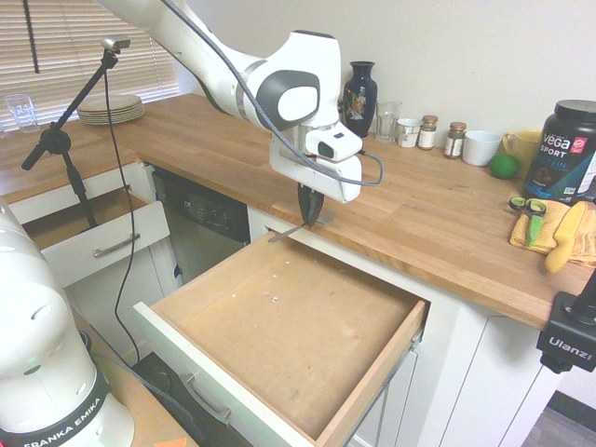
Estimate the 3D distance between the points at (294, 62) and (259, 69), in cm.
5.0
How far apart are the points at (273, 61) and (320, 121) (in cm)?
12.0
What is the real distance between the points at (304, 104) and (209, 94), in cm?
15.9
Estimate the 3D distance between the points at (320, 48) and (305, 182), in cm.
22.7
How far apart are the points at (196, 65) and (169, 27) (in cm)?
6.9
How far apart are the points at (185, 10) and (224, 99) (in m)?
0.12
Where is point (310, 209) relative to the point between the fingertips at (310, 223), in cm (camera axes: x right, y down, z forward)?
-0.1, -2.7, -3.5
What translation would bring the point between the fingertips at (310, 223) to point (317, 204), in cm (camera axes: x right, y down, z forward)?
1.1, -3.7, -4.6
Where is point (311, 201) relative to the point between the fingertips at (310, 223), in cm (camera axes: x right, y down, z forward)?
0.0, -4.2, -4.7
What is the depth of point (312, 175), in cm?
64.2
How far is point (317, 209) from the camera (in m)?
0.70
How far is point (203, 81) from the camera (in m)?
0.55
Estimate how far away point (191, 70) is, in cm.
52.6
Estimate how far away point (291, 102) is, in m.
0.50
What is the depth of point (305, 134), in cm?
58.2
